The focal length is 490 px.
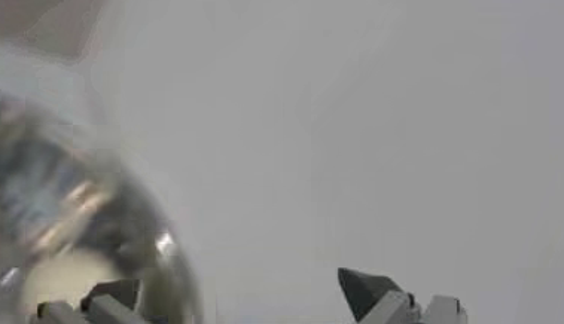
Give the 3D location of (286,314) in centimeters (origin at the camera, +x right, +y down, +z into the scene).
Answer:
(0.3, 16.4, 53.0)

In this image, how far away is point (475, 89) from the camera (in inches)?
16.30

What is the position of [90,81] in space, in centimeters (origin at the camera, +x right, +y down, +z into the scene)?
(-32.9, -13.9, 80.7)

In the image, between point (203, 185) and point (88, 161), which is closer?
point (88, 161)

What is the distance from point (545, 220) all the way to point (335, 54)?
0.872ft

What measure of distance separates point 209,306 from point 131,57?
0.401 meters

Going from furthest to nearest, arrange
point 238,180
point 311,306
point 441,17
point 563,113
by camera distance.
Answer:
point 238,180, point 311,306, point 441,17, point 563,113

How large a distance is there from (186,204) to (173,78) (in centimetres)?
18.3

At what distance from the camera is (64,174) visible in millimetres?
376

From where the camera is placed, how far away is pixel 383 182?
489 mm

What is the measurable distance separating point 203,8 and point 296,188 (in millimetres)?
293

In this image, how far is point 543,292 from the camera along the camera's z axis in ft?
1.171

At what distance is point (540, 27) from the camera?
1.249ft

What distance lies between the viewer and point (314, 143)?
0.541 meters

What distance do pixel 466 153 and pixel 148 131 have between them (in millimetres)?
451

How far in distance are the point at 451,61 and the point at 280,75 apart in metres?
0.206

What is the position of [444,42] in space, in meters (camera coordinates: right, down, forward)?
(0.136, -0.102, 0.438)

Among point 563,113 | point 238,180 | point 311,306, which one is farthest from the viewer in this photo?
point 238,180

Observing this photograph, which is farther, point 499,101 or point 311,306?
point 311,306

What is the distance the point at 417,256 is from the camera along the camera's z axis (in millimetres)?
449

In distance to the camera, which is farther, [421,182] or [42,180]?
[421,182]

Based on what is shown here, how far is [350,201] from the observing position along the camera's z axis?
1.670 ft

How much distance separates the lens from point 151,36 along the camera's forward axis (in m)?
0.725
